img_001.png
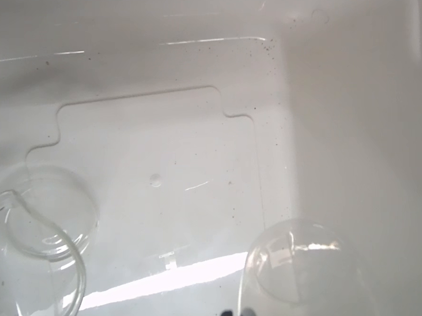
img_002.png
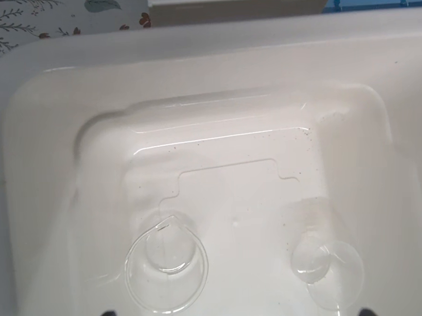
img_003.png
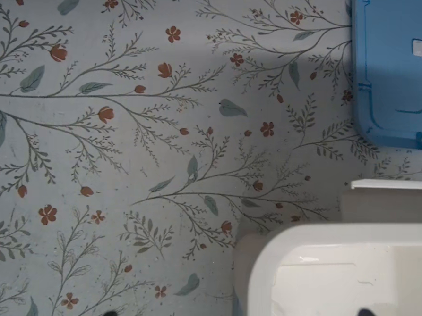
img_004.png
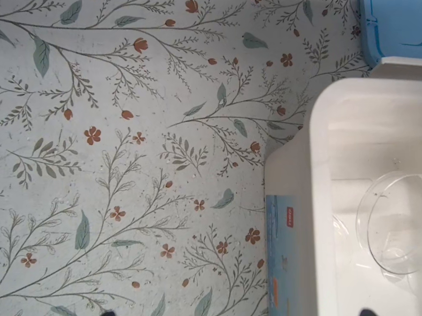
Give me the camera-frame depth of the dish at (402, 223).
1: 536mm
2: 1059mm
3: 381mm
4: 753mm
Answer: 3: 381mm
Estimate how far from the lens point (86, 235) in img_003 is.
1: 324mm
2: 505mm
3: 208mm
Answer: 1: 324mm
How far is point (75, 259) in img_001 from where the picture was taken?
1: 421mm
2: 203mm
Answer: 2: 203mm
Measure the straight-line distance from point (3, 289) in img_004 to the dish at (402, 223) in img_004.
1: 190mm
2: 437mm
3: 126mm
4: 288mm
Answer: 2: 437mm
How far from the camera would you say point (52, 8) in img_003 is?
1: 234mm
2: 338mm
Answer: 2: 338mm
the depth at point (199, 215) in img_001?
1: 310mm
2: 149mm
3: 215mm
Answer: 3: 215mm
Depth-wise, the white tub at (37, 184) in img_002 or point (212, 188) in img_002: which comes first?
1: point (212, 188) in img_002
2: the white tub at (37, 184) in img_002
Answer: 2: the white tub at (37, 184) in img_002
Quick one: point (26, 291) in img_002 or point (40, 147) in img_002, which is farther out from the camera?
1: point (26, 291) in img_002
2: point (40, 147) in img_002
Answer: 2: point (40, 147) in img_002
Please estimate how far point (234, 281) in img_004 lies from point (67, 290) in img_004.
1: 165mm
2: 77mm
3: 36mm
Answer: 1: 165mm
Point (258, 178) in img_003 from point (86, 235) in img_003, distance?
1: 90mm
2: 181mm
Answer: 2: 181mm
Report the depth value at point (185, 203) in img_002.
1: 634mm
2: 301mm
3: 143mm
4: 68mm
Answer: 2: 301mm
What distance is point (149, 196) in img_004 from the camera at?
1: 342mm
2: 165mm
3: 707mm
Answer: 1: 342mm
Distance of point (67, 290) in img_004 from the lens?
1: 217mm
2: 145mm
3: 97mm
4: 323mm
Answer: 4: 323mm
